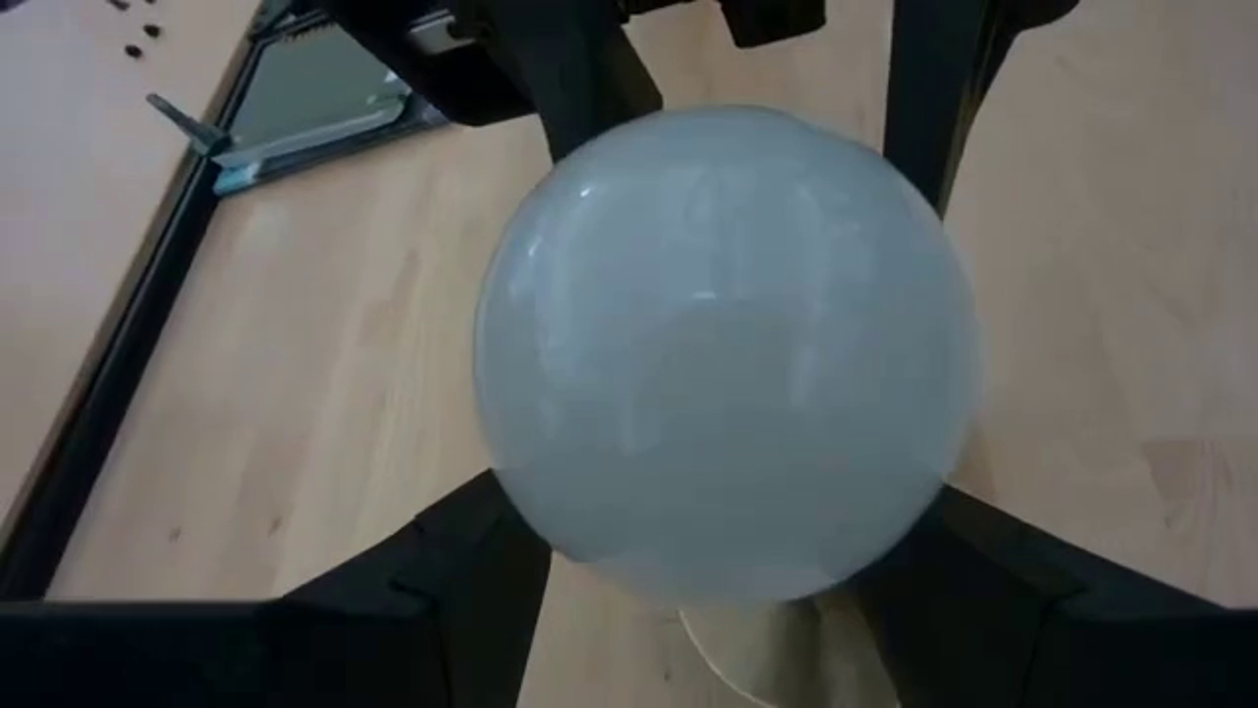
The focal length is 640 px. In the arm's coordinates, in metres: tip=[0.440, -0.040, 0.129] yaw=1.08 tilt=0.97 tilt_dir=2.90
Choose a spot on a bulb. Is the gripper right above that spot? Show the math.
Bulb: pixel (728, 331)
Where the gripper would land: (692, 470)
Gap right in the picture ≈ 0.016 m
Gap up in the picture ≈ -0.004 m
Picture right, in the arm's axes = (cos(yaw), sin(yaw)) = (cos(1.08), sin(1.08)) = (0.471, 0.882)
Picture up, in the arm's axes = (-sin(yaw), cos(yaw)) = (-0.882, 0.471)
Move = gap right × picture right + gap up × picture up = 0.016 × (0.471, 0.882) + (-0.004) × (-0.882, 0.471) = (0.011, 0.012) m
Target = tip + move = (0.440, -0.040) + (0.011, 0.012) = (0.451, -0.028) m
Distance to move = √(0.011² + 0.012²) = 0.016 m
Lined up (within 0.02 m)? 0.016 < 0.02, so yes
